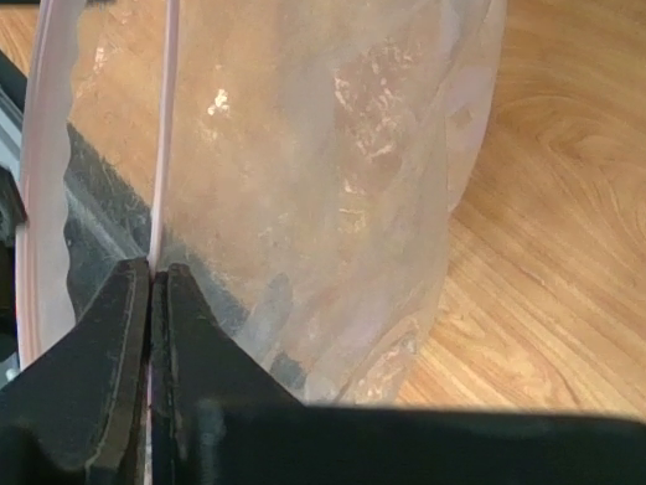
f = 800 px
The spot at (497,134) is at a depth of 15 inches.
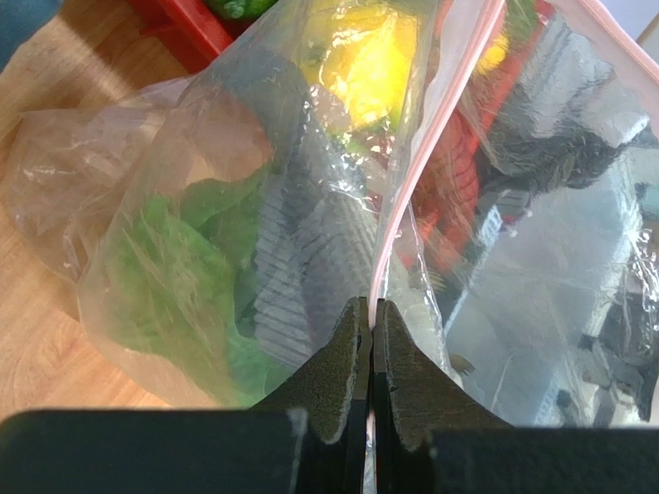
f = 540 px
The spot at (33,93) is at a depth of 12 inches.
